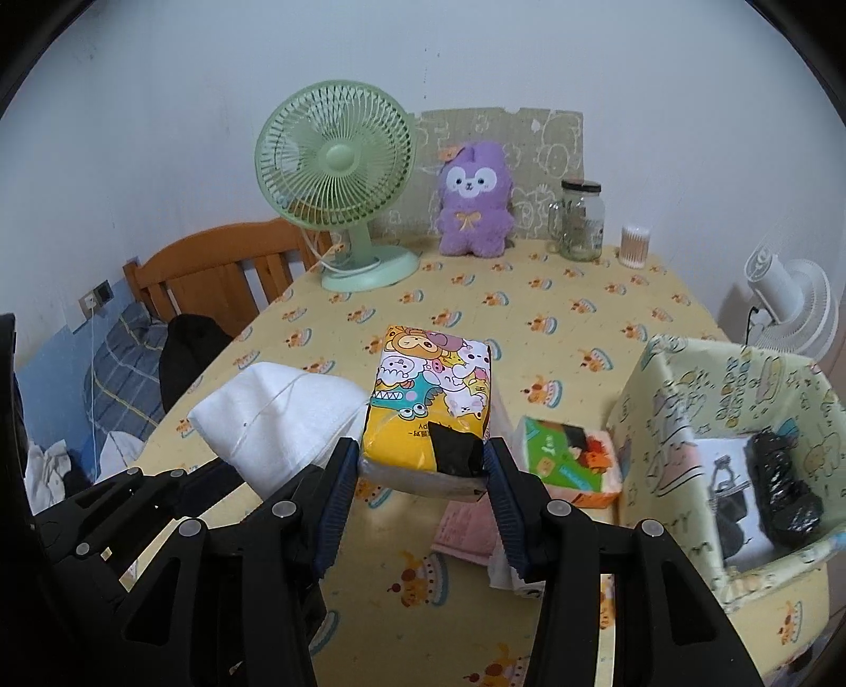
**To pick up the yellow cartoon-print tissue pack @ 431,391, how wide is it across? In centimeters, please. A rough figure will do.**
~5cm

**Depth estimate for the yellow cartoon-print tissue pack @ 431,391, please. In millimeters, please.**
~127mm

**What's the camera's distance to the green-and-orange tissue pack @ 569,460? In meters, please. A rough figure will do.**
~0.19m

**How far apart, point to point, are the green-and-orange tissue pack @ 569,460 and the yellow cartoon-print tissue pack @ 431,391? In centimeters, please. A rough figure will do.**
~12cm

